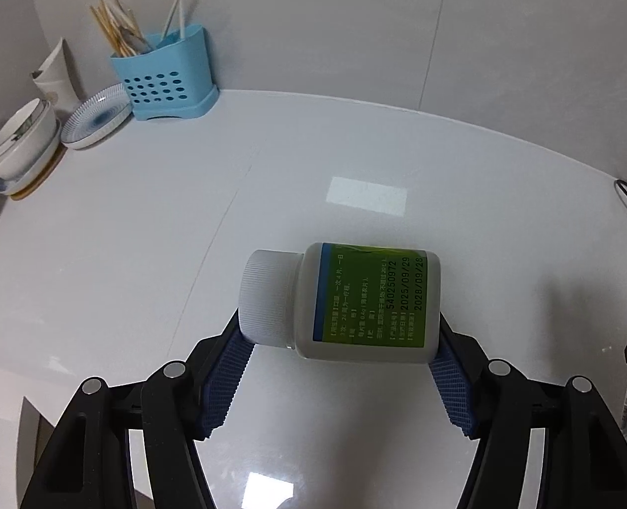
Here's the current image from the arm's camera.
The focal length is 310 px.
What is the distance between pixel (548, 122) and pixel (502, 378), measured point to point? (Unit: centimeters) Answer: About 45.7 centimeters.
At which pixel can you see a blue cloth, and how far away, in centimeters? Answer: Not in the image.
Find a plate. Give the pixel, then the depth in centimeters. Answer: (97, 119), 44.2 centimeters
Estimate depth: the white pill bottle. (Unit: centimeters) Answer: About 9.5 centimeters.
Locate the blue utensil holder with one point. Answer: (164, 75)
